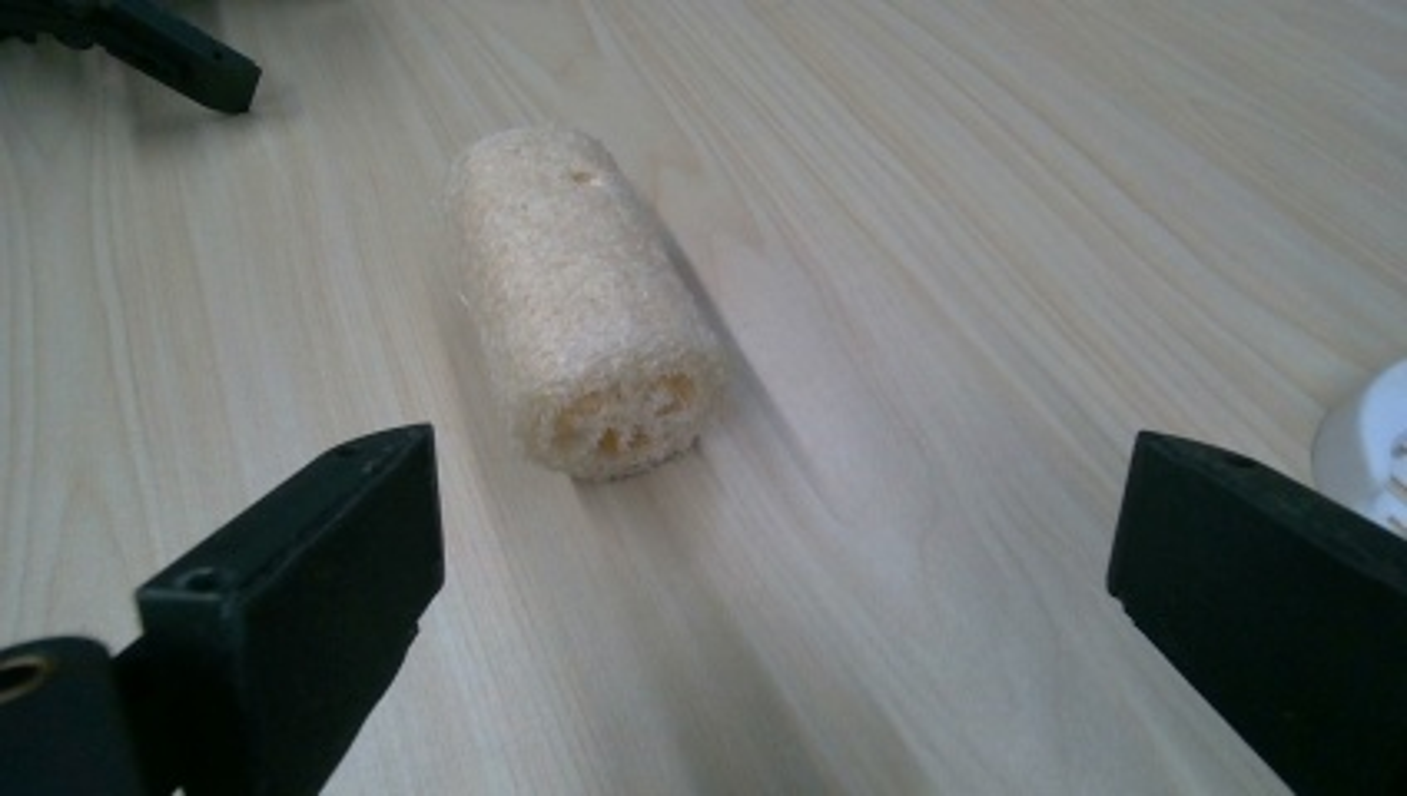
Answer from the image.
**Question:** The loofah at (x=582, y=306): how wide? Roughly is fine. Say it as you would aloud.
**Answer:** four centimetres

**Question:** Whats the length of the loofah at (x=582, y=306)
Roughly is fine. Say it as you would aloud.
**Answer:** nine centimetres

